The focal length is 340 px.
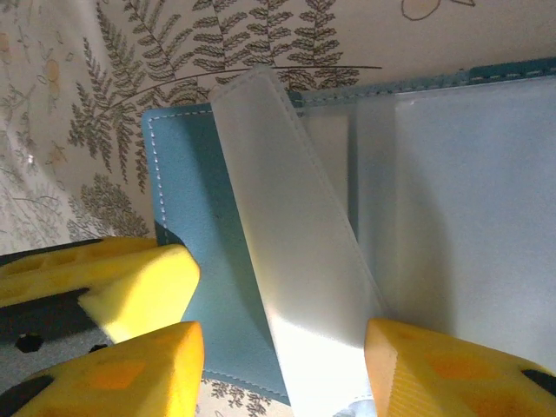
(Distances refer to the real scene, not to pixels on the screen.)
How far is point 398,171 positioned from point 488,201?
21 mm

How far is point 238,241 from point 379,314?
5.0 cm

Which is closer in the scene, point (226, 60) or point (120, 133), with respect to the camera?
point (226, 60)

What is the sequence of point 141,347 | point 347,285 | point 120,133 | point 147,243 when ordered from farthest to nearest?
1. point 120,133
2. point 147,243
3. point 347,285
4. point 141,347

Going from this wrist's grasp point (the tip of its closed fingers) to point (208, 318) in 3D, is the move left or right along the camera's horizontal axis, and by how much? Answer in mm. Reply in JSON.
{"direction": "left", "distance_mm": 28}

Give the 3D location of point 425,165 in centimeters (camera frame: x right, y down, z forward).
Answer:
(3.5, -1.0, 8.2)

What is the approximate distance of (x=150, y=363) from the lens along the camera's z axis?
68 millimetres

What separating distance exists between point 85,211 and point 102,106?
0.059m

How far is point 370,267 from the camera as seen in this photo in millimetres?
94

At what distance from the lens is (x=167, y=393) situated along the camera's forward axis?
67 mm

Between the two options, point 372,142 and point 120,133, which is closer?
point 372,142

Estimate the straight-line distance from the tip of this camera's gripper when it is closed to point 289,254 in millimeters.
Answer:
23

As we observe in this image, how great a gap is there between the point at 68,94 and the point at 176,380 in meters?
0.161

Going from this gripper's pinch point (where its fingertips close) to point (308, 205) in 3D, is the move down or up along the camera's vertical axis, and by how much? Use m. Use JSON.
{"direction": "up", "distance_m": 0.036}

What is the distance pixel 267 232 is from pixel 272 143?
0.026m

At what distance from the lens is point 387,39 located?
0.084m

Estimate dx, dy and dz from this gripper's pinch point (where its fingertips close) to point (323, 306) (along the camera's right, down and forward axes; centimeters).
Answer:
(1.1, -0.7, 0.5)

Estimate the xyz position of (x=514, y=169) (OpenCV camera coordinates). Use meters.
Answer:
(0.051, -0.008, 0.073)

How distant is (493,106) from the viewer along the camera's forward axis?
0.073 m

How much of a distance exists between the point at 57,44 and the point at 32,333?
0.146 metres

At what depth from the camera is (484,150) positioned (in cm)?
7.5

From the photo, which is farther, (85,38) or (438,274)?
(85,38)

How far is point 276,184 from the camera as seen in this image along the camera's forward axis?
0.317 ft

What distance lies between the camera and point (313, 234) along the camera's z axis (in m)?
0.096

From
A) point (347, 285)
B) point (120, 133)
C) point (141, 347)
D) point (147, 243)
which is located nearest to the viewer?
point (141, 347)

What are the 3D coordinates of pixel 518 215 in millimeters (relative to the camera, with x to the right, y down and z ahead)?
(53, 2, 74)

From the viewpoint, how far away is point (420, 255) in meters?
0.087
